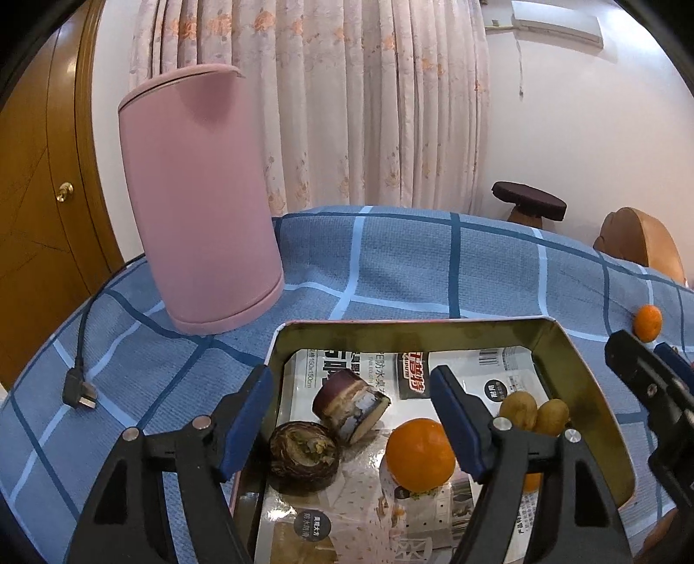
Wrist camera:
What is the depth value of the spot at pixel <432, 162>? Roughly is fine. Approx. 145 cm.
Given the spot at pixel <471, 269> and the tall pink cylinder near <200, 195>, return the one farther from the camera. The spot at pixel <471, 269>.
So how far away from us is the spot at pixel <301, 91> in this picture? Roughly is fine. Approx. 76 cm.
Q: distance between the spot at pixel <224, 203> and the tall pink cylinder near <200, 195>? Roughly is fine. Approx. 2 cm.
